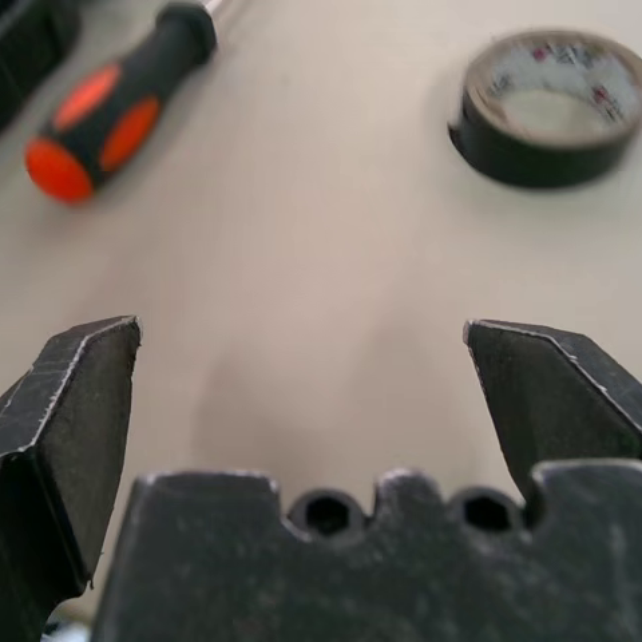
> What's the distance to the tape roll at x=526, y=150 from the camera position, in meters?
Looks like 0.15 meters.
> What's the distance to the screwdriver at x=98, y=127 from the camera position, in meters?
Looks like 0.15 meters.
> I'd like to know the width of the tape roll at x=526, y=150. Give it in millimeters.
It's about 49 millimeters across.
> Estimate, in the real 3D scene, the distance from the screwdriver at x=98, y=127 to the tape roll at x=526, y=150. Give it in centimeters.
Just about 12 centimeters.
